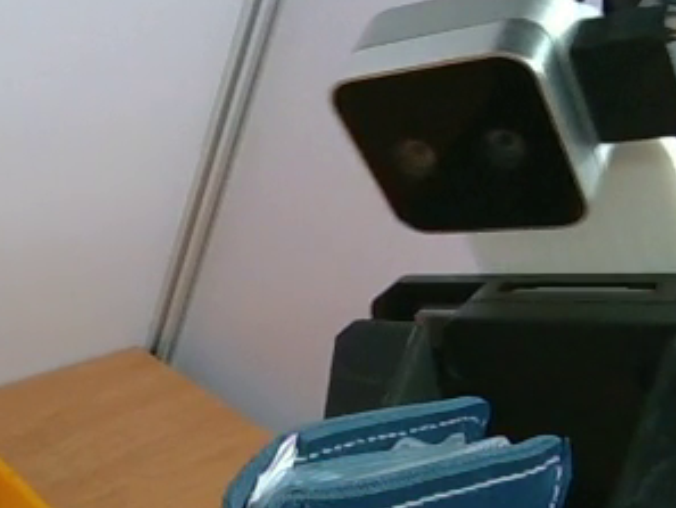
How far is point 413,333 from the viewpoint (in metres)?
0.192

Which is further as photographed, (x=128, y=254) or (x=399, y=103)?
(x=128, y=254)

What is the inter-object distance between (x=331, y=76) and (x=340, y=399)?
0.767 meters

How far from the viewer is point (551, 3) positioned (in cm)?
16.0

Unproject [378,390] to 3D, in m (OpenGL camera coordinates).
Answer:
(0.008, -0.028, -0.182)

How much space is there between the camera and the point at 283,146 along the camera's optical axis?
95.6 centimetres

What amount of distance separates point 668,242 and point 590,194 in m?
0.033

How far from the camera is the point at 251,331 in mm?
1001

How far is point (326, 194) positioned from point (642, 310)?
0.770 meters

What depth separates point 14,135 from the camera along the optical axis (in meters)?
0.750

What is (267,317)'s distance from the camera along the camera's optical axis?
989mm

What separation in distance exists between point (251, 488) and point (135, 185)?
849mm

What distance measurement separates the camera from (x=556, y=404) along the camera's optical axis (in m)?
0.186

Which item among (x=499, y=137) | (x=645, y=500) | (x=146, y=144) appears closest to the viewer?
(x=645, y=500)

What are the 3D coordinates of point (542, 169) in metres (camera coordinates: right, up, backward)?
(0.037, 0.015, -0.170)

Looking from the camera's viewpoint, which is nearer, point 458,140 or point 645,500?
point 645,500

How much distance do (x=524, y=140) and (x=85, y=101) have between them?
27.58 inches

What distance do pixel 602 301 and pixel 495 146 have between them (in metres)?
0.041

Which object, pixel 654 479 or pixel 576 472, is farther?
pixel 576 472

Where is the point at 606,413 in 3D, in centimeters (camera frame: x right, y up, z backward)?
(5.2, -3.2, -18.1)

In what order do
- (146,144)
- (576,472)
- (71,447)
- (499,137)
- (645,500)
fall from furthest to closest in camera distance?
(146,144), (71,447), (576,472), (499,137), (645,500)

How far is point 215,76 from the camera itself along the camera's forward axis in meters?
0.948

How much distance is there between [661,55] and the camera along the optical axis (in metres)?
0.156
